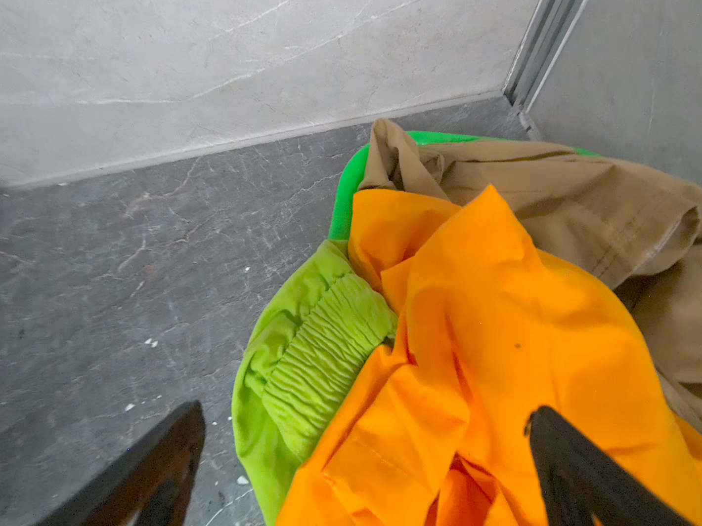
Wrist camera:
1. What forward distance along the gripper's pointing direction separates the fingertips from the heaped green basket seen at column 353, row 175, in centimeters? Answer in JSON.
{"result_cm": 21.9}
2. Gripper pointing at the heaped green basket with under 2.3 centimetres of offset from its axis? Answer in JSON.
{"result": true}
